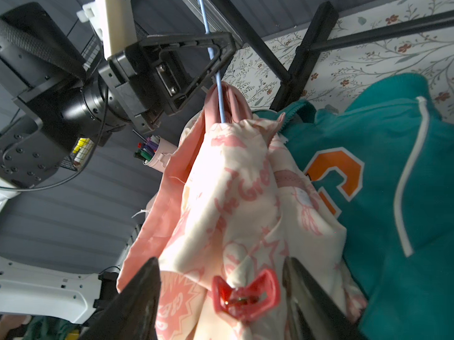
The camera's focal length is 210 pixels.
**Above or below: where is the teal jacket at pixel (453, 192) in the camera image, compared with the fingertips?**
above

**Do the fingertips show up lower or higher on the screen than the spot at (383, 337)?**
higher

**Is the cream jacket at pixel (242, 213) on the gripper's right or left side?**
right

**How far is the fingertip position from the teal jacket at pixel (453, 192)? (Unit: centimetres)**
approximately 14.6 centimetres

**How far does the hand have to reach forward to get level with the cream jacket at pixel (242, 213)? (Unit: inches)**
approximately 1.5 inches

